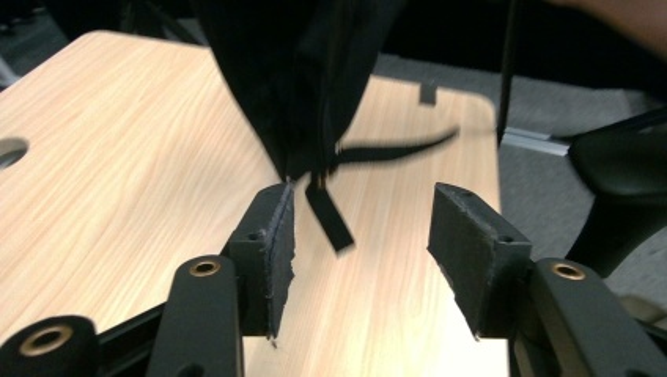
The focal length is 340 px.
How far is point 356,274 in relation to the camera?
295 millimetres

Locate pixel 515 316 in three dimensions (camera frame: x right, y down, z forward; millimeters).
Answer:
(40, 28, 75)

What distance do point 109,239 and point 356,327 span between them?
23.2cm

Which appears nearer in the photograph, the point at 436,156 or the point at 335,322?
the point at 335,322

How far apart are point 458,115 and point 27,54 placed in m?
2.331

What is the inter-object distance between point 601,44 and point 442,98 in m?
1.408

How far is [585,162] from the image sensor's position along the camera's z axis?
0.379m

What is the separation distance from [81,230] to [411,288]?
301 mm

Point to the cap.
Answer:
(291, 71)

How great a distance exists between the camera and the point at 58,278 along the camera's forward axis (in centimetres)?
28.1

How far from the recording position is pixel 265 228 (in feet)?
0.254

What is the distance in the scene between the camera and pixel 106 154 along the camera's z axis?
0.366 m

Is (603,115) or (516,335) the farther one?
(603,115)

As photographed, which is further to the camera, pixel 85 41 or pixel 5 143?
pixel 85 41

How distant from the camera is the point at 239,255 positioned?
0.240ft

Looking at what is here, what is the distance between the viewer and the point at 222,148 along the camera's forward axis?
14.91 inches

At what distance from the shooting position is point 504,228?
76mm

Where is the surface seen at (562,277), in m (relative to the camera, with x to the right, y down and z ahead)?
(0.044, 0.017, 0.064)
